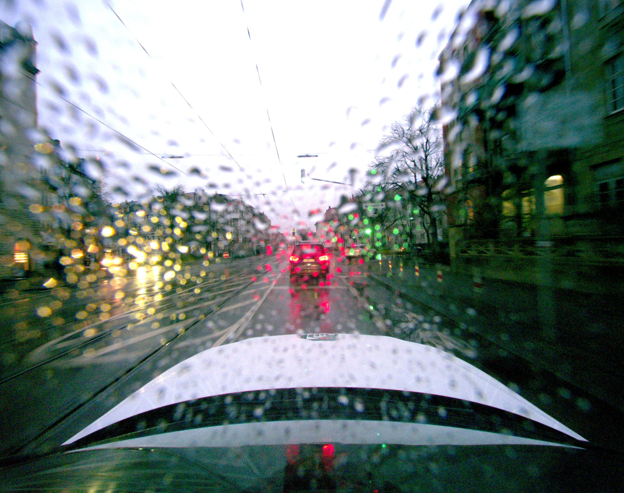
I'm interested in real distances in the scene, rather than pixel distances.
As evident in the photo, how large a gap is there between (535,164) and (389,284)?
5.95m

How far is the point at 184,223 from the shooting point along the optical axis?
3604 cm

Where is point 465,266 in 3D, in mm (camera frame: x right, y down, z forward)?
(6125, 861, 9575)

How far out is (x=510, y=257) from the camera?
7.56 metres

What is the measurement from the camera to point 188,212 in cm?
3723

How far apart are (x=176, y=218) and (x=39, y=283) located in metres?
22.6

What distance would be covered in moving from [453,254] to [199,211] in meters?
73.7

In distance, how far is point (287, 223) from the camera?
28.1 metres

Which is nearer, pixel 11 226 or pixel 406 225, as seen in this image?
pixel 11 226

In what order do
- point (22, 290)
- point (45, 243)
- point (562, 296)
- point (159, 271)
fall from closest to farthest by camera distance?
point (562, 296) → point (22, 290) → point (45, 243) → point (159, 271)

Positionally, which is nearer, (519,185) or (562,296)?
(562,296)

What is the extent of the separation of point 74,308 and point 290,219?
2202cm

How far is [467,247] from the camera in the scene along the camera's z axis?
952 cm

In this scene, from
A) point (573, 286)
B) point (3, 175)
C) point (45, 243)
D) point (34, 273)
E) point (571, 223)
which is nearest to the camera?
point (573, 286)

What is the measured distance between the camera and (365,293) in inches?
302

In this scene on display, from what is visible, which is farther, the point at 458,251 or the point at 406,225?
the point at 406,225

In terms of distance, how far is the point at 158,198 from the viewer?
115ft

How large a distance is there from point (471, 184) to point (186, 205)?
1553 inches

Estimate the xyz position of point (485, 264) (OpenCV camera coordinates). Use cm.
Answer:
(616, 69, 847)

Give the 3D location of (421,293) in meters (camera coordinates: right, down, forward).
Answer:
(3.02, 1.38, 6.73)

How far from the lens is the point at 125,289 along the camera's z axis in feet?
34.1

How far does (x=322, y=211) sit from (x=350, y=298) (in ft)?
137

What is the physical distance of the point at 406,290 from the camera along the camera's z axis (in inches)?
292
